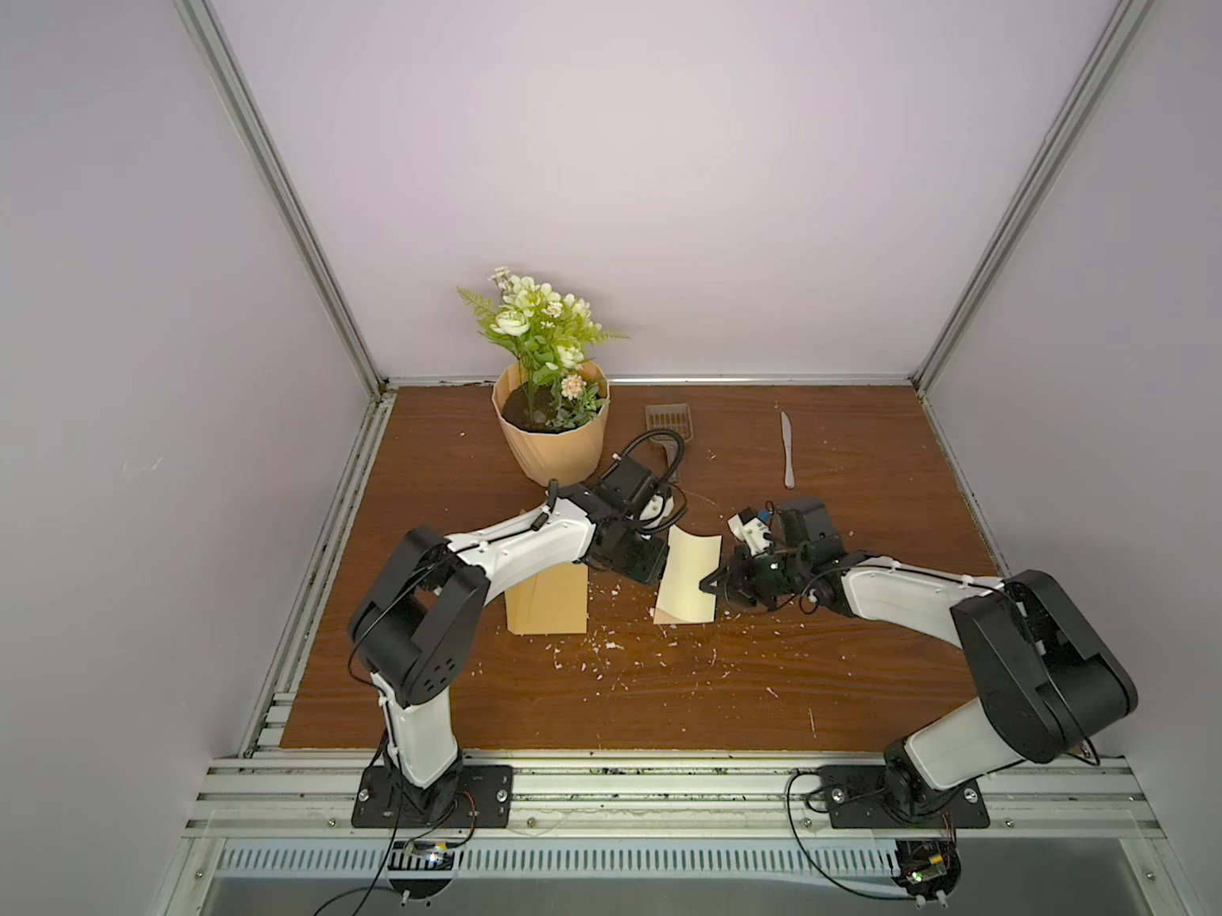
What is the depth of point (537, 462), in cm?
98.1
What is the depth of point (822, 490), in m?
1.061
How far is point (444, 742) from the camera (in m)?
0.630
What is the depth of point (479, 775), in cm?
76.6
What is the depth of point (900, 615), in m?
0.598
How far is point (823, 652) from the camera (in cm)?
87.2
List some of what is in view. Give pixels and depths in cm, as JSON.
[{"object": "artificial green white plant", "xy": [551, 342], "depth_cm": 87.8}, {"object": "aluminium front rail frame", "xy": [558, 797], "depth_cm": 76.6}]
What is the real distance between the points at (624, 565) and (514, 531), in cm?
26.9
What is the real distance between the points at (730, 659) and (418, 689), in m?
0.528
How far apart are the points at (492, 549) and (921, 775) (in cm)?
53.3
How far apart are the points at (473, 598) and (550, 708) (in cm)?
44.3
